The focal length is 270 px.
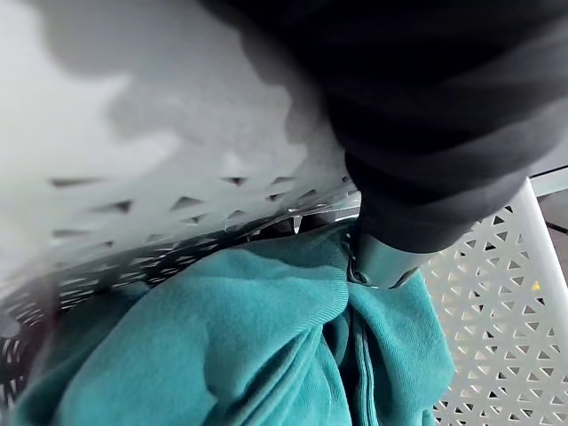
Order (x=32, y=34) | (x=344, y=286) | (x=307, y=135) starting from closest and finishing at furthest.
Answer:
(x=32, y=34) < (x=307, y=135) < (x=344, y=286)

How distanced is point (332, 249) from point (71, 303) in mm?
100

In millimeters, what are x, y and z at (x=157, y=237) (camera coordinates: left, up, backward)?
(37, -4, -74)

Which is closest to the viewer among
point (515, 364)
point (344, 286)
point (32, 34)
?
point (32, 34)

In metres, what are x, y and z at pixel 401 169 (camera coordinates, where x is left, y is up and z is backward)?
(-0.024, 0.011, -0.058)

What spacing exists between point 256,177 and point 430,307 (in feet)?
0.296

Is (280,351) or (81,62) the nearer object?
(81,62)

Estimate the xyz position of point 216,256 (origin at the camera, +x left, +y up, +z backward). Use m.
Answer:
(0.023, -0.011, -0.083)

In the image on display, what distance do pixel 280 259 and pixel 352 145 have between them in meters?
0.046

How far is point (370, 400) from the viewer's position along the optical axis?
9.8 cm

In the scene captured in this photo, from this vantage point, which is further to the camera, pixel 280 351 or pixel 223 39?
pixel 280 351

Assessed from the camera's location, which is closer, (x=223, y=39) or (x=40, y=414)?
(x=223, y=39)

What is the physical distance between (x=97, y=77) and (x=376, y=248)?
0.246ft

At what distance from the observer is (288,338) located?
74mm

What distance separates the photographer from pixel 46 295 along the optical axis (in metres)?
0.083

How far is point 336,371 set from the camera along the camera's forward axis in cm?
9.6

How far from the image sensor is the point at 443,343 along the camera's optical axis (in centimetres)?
10.6

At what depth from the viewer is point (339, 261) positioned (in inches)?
3.57

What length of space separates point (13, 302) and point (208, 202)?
60 mm

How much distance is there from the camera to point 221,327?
0.233ft

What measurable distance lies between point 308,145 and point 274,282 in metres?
0.042

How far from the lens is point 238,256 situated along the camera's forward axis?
8.4 cm

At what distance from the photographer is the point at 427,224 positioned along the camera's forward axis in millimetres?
66
